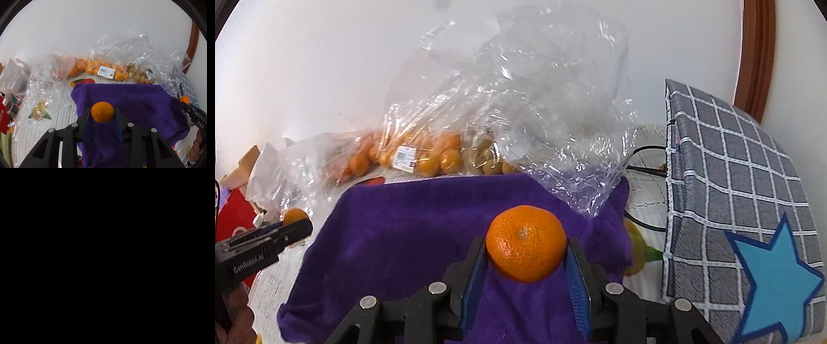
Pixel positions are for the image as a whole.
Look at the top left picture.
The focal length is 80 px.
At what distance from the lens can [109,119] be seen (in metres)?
0.107

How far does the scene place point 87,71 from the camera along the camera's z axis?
0.959 ft

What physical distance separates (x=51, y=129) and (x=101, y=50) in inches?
11.56

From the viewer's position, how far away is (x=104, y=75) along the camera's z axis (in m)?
0.280

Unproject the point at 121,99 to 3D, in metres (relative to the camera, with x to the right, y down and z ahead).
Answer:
(0.054, 0.029, 0.224)

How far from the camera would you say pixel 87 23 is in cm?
23.5

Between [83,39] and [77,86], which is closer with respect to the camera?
[77,86]

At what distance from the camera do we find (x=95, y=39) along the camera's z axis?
284 millimetres

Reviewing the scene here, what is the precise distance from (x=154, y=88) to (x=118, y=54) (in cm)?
19.1

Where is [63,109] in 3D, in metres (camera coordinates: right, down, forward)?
(-0.103, 0.052, 0.192)

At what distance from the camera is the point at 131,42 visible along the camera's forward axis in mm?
269

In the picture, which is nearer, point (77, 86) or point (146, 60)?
point (77, 86)

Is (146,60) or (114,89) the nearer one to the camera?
(114,89)

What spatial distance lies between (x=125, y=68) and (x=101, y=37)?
16.2cm

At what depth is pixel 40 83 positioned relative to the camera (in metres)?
0.184

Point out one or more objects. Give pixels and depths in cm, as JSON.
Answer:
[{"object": "purple towel", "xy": [136, 101], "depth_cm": 22.6}]

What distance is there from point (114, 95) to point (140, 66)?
0.168 meters

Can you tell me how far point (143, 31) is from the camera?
0.261 metres
